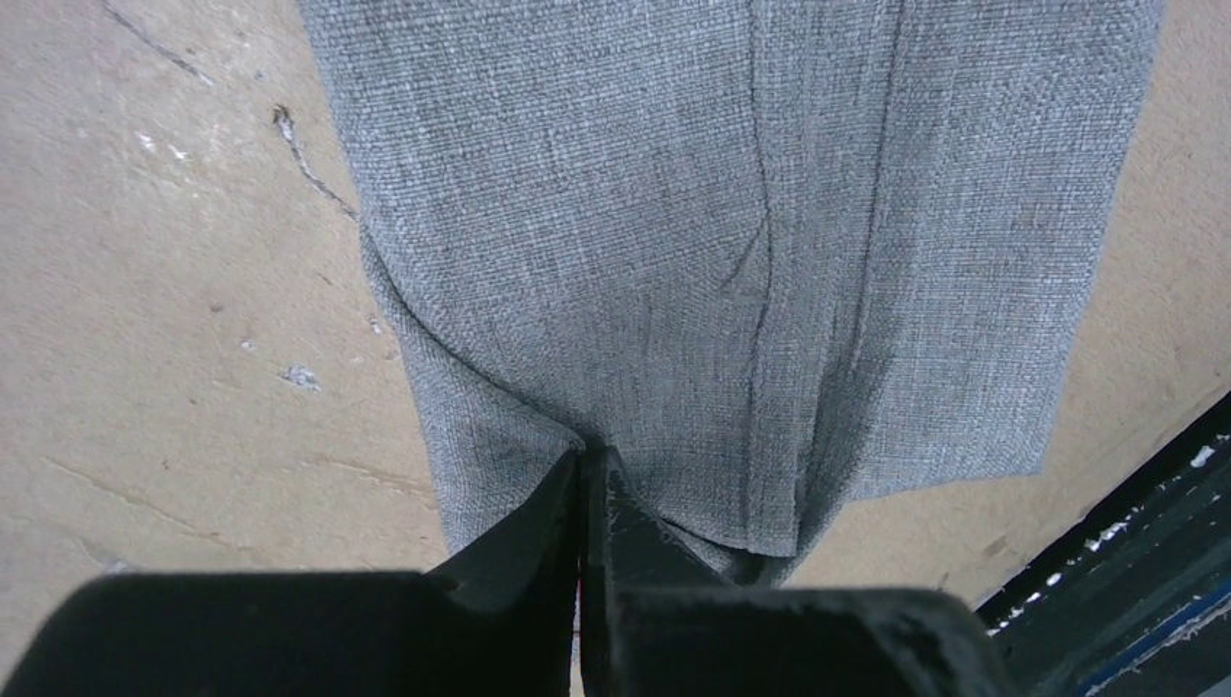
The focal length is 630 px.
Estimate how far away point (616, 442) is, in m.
0.15
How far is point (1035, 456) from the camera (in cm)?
16.4
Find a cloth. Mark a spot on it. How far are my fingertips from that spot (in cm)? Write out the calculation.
Where the fingertips would meet: pixel (592, 460), depth ≈ 14.8 cm
Cloth: pixel (732, 221), depth ≈ 12.8 cm
Forward = object depth − fingertip depth = 12.8 − 14.8 = -2.0 cm
Right of the fingertips ≈ 3.0 cm
Down from the fingertips ≈ -5.2 cm
Distance = √(forward² + right² + down²) = √((-2.0)² + 3.0² + (-5.2)²) = 6.3 cm
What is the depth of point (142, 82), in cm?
10.7
